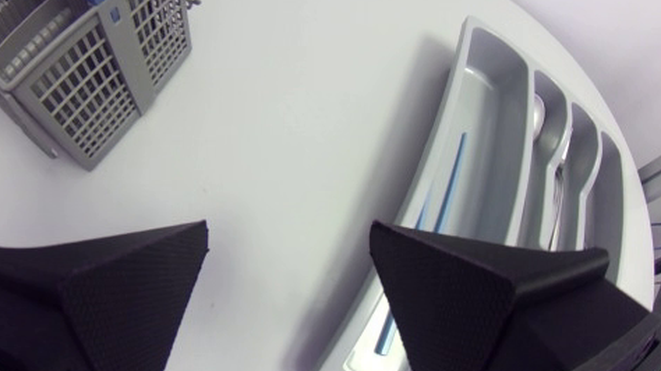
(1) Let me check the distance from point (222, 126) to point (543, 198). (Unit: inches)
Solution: 11.8 inches
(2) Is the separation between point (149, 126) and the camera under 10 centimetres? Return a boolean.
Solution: false
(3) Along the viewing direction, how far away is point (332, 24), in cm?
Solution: 30.0 centimetres
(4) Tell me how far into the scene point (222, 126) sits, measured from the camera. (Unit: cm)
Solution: 23.3 centimetres
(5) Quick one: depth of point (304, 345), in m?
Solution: 0.195 metres
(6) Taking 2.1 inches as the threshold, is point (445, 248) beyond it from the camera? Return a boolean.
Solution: true
